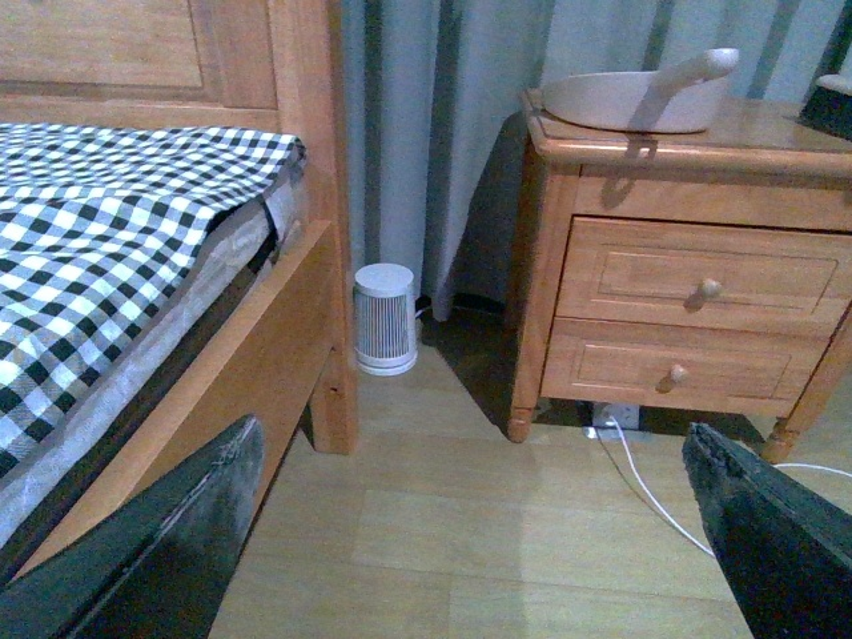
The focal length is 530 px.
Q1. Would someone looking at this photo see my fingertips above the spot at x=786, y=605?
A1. yes

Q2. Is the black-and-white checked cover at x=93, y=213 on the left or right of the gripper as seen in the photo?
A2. left

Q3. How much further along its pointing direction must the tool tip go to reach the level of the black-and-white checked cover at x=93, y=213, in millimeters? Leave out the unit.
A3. 272

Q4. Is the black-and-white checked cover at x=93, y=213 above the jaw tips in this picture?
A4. yes

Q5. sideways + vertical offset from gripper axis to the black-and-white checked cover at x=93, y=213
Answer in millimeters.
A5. 234 left, then 43 down

